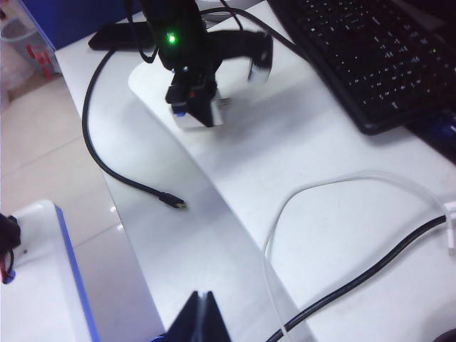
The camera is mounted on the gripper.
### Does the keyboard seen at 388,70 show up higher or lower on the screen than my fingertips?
higher

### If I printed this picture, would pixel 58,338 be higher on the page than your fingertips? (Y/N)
N

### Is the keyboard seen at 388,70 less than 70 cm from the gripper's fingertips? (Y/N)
Y

